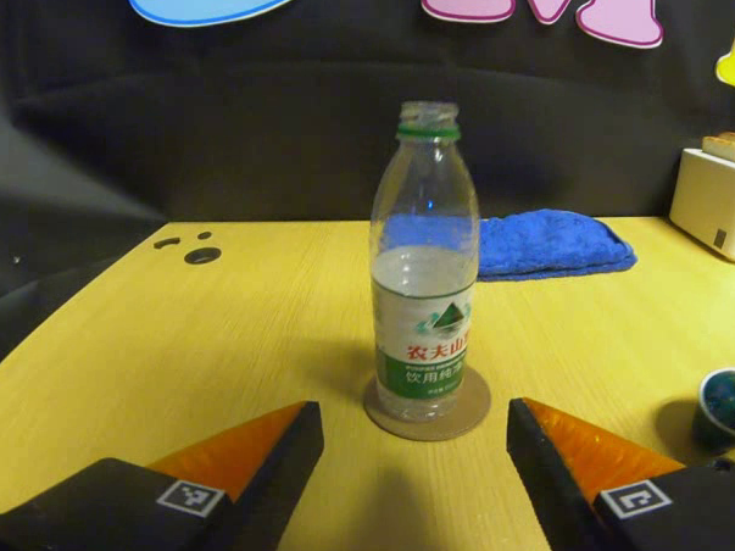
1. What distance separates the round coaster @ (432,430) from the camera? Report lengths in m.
0.234 m
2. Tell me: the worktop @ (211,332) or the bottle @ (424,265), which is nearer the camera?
The bottle
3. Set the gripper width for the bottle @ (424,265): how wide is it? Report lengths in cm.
5.4 cm
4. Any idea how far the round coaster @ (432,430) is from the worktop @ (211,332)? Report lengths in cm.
23.4 cm
